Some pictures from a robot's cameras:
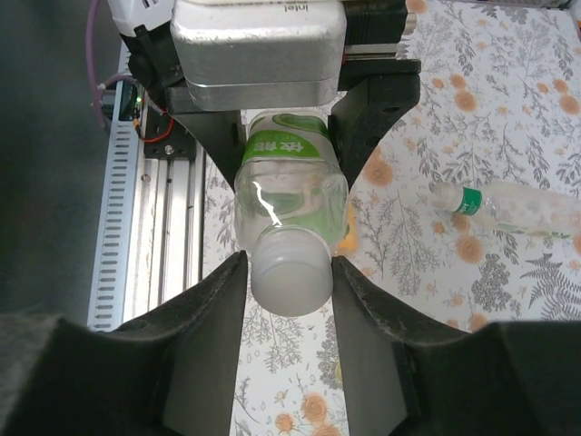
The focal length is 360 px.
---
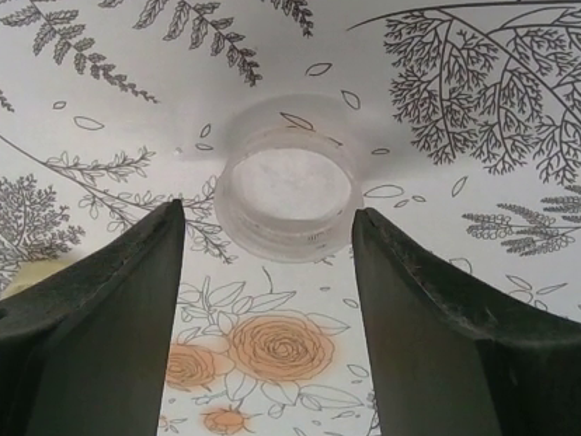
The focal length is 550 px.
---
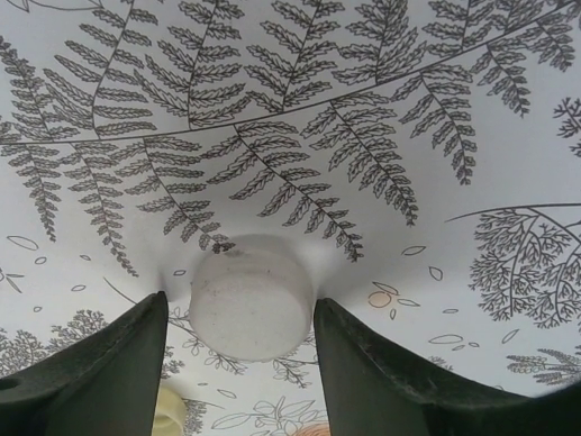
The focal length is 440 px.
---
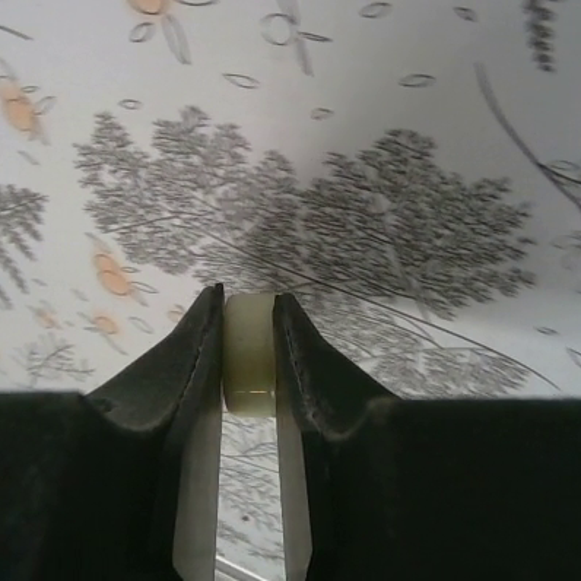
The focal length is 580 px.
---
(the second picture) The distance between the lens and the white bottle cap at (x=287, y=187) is 6 inches.
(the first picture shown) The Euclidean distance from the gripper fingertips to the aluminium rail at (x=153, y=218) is 15 inches.
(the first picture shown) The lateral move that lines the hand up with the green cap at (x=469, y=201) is 10 inches to the right.
